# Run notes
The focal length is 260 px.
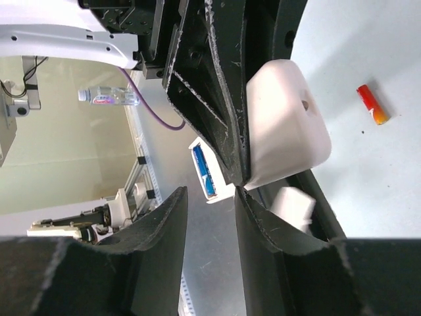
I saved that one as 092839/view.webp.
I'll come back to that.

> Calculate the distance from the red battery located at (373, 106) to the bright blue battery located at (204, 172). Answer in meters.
Around 0.180 metres.
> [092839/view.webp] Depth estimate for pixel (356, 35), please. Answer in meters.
I'd say 0.263 metres.
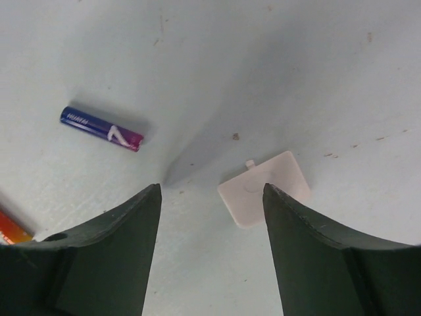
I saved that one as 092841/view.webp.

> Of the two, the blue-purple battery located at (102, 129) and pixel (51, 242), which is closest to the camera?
Pixel (51, 242), I think.
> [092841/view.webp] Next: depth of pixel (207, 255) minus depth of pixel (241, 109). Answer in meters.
About 0.030 metres.
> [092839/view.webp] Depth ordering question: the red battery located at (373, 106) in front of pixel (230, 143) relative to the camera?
no
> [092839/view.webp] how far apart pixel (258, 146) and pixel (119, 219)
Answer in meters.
About 1.011 metres apart.
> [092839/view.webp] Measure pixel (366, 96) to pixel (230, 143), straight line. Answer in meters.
That's roughly 0.186 metres.
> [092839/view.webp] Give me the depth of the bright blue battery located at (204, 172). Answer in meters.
The camera is 0.211 metres from the bright blue battery located at (204, 172).
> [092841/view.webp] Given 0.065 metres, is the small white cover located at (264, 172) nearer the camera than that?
no
